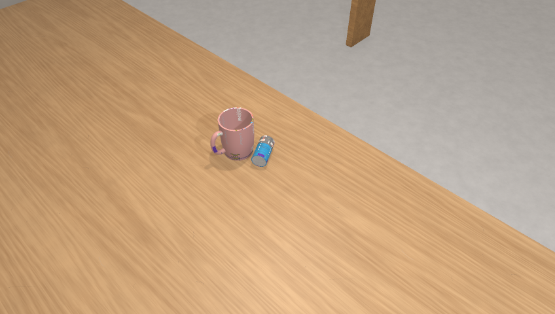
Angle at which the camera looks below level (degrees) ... 46 deg
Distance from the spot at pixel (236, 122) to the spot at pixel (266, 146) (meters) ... 0.09 meters
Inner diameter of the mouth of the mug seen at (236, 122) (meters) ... 0.07 meters
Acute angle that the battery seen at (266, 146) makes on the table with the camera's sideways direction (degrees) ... 75 deg
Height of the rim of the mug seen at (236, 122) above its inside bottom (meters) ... 0.09 meters
